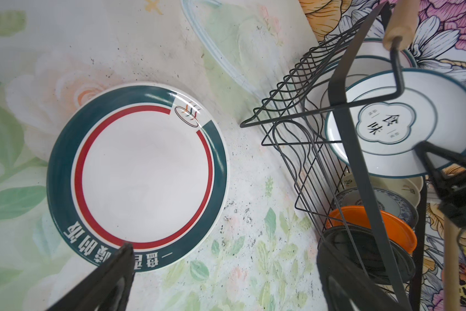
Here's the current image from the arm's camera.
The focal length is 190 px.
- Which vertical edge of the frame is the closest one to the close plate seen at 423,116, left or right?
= right
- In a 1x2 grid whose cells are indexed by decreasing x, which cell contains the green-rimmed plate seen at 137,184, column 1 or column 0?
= column 1
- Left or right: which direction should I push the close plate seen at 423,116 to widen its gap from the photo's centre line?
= right
